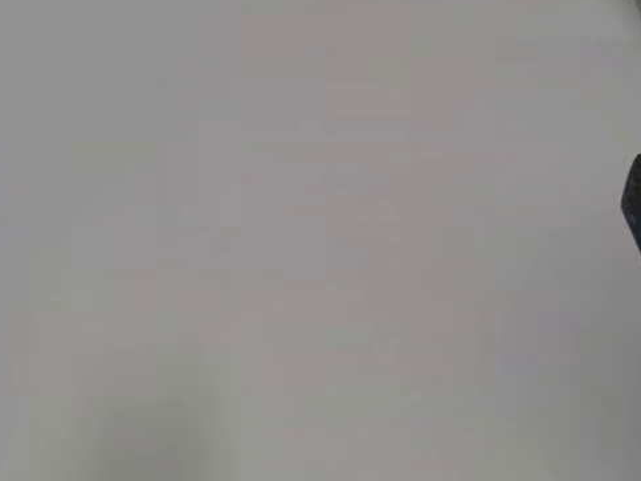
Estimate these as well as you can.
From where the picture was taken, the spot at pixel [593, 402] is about 11.0 inches away.
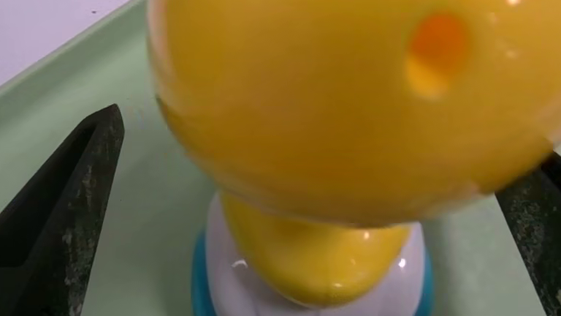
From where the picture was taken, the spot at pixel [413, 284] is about 4.1 inches away.
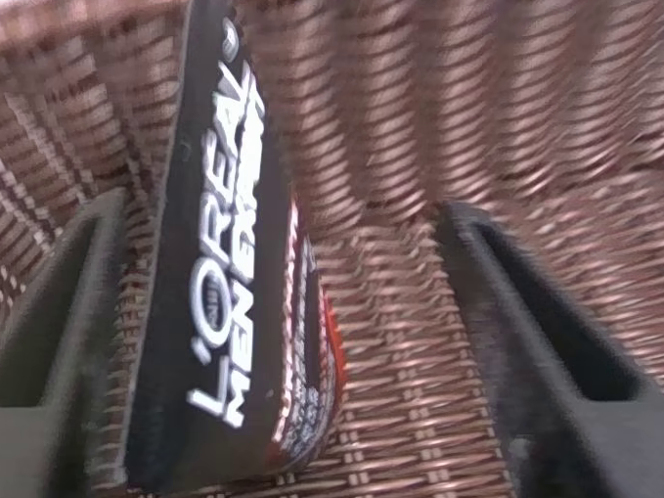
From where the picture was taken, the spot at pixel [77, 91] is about 6.3 inches away.
